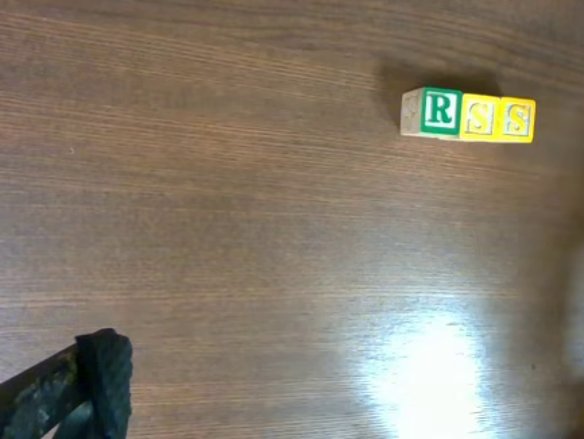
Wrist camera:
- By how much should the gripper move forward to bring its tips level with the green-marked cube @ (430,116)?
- 0.211 meters.
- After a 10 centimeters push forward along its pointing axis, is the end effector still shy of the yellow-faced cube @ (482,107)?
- Yes.
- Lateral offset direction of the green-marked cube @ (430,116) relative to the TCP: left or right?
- Right.
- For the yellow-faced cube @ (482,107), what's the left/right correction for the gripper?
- Right by 0.093 meters.
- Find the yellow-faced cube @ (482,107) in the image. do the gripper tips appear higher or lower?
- Lower.
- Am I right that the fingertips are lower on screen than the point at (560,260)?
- Yes.
